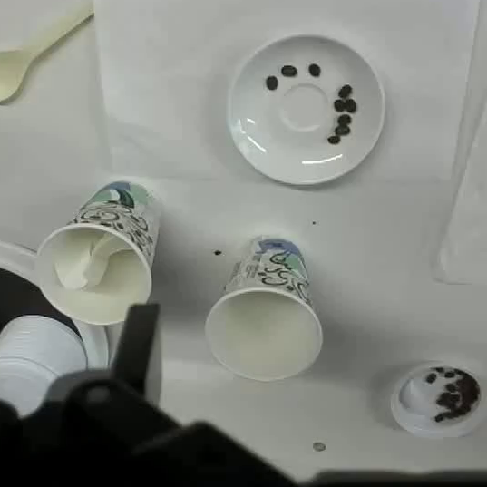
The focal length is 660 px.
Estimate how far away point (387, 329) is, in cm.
62.7
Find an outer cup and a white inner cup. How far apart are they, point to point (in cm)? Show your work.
Outer cup: at (121, 210), depth ~ 51.6 cm
White inner cup: at (266, 335), depth ~ 53.0 cm
Offset in the image plane ~ 15.0 cm
Depth offset = 53.0 - 51.6 = 1.4 cm
Distance = sqrt(offset in the image plane**2 + depth offset**2) = sqrt(15.0**2 + 1.4**2) = 15.1 cm
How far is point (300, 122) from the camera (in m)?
0.528
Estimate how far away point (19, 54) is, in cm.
53.3
